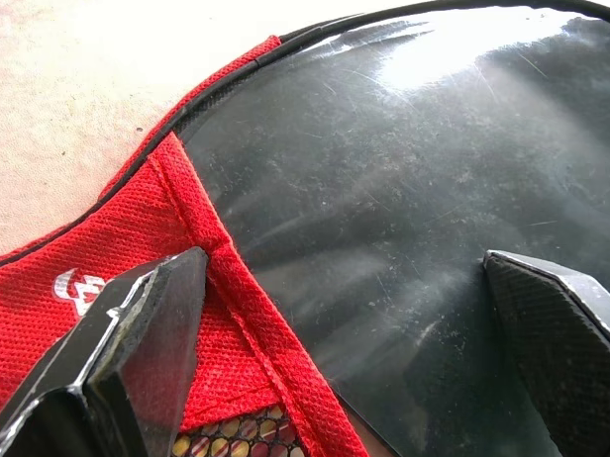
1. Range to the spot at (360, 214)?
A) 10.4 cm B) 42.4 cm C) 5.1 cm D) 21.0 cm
A
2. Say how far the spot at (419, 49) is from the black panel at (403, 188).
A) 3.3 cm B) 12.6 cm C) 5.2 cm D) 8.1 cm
C
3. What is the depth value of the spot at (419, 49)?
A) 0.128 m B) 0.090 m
A
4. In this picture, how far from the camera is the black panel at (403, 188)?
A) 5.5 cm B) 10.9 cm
B
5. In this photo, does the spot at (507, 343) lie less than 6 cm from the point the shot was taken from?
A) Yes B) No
B
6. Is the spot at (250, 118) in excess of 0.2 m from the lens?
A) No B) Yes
A
